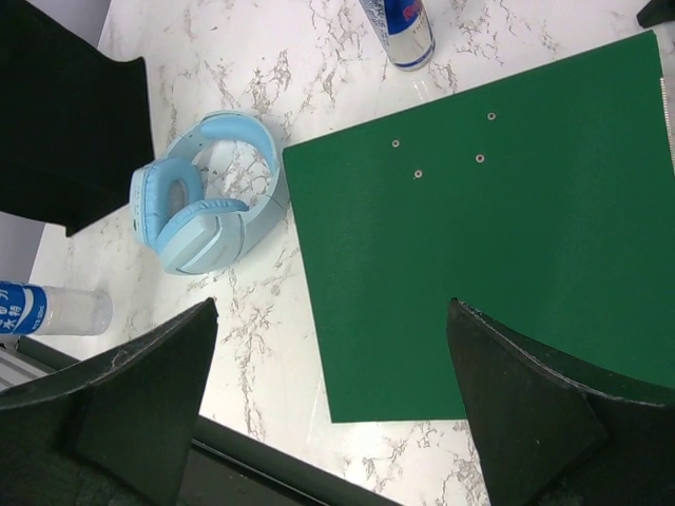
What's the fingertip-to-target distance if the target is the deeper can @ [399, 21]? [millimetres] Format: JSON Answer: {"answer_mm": 345}
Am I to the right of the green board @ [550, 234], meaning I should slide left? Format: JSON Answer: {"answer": false}
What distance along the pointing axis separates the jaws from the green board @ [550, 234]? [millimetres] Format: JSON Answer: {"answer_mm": 143}
